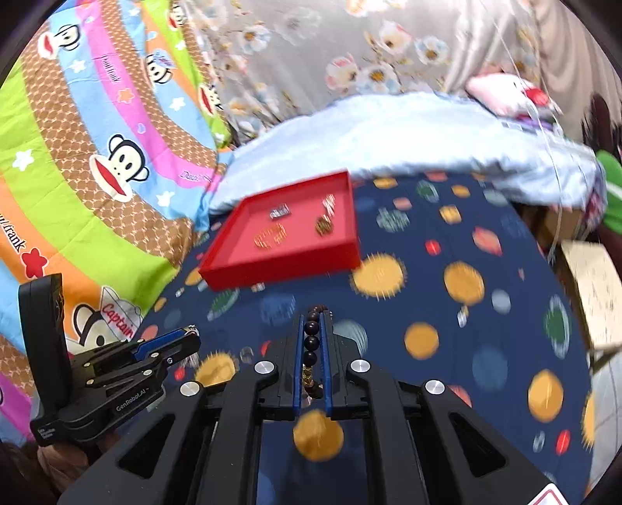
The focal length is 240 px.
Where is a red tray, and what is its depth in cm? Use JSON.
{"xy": [286, 258], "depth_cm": 30.5}
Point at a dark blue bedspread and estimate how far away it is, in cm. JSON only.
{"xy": [506, 358], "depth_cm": 15.9}
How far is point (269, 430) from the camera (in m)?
0.188
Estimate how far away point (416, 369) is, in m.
0.192
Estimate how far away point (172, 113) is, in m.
0.684
